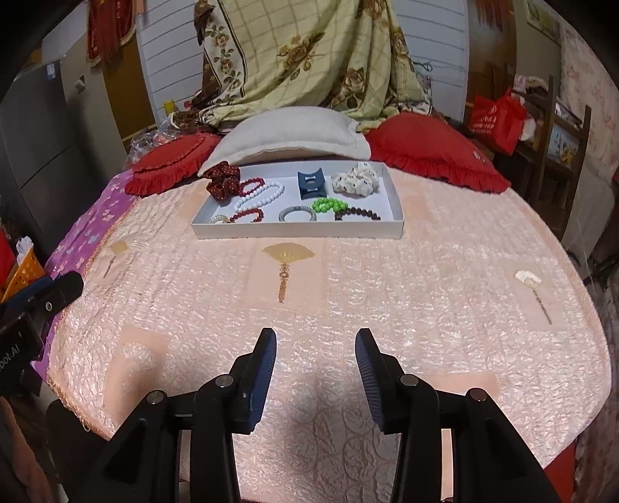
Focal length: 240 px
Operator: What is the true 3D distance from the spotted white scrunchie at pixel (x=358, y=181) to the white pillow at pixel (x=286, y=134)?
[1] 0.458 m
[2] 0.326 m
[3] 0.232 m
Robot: 3
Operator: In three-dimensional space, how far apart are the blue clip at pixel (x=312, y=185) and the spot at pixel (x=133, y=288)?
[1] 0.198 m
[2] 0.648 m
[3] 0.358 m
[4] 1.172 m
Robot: 3
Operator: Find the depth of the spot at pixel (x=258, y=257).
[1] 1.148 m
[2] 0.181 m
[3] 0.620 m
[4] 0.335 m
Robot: 4
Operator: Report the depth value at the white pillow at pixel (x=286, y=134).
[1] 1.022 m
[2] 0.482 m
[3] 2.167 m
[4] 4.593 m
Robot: 2
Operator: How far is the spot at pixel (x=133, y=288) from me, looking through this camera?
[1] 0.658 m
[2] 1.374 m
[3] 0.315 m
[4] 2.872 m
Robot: 3
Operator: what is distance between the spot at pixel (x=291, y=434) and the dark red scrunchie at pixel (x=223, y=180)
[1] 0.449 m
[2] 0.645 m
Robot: 1
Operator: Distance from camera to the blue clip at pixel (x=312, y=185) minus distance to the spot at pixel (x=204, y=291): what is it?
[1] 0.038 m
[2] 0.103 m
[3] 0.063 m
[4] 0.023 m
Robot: 2
